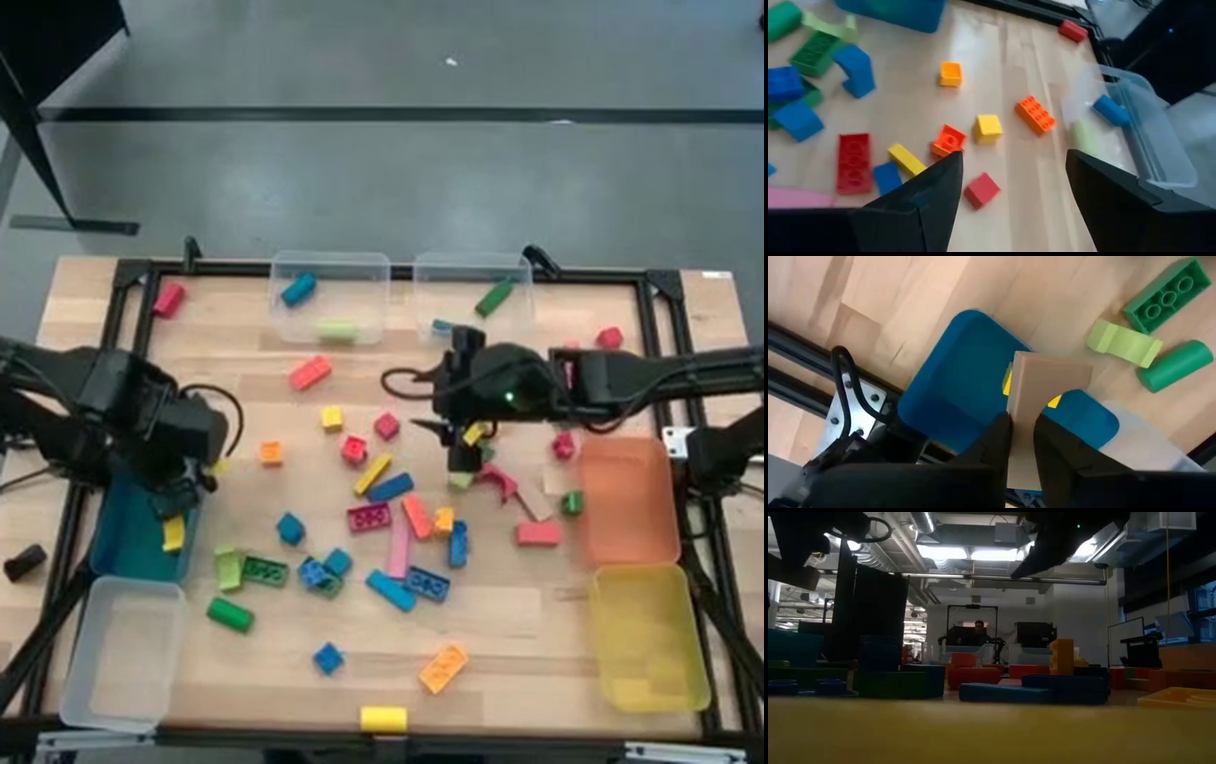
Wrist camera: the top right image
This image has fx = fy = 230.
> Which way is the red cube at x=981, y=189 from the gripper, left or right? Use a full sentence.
Aligning the TCP with the red cube at x=981, y=189 requires a shift to the left.
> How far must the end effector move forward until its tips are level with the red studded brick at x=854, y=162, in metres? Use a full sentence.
Measured along the approach axis, the fingertips are short of the red studded brick at x=854, y=162 by 0.122 metres.
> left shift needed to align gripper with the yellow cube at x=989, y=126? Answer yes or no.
yes
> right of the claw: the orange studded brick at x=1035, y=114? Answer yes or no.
yes
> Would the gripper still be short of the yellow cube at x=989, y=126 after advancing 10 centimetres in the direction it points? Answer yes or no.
yes
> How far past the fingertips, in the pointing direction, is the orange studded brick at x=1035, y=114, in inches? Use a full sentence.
The remaining forward travel before the fingers are even with the orange studded brick at x=1035, y=114 is 9.9 inches.
